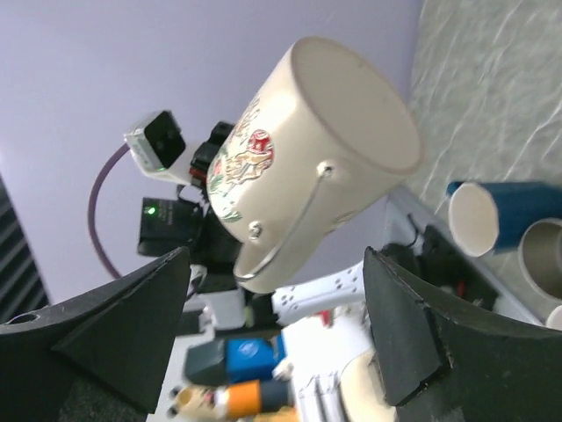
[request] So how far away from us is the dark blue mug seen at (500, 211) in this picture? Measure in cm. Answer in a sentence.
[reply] The dark blue mug seen at (500, 211) sits 34.9 cm from the camera.
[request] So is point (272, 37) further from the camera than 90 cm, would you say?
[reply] no
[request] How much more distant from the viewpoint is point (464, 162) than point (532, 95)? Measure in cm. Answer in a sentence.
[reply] The depth of point (464, 162) minus the depth of point (532, 95) comes out to 14.3 cm.
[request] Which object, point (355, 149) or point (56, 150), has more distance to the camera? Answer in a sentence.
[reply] Checking point (355, 149) against point (56, 150), the farther from the camera turns out to be point (56, 150).
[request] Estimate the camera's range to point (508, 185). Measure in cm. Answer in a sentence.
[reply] From the lens, point (508, 185) is about 37.5 cm away.
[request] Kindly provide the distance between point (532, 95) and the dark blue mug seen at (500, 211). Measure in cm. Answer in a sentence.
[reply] distance from point (532, 95) to the dark blue mug seen at (500, 211) is roughly 18.2 cm
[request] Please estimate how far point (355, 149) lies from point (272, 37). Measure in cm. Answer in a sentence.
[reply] The straight-line distance between point (355, 149) and point (272, 37) is 57.0 cm.
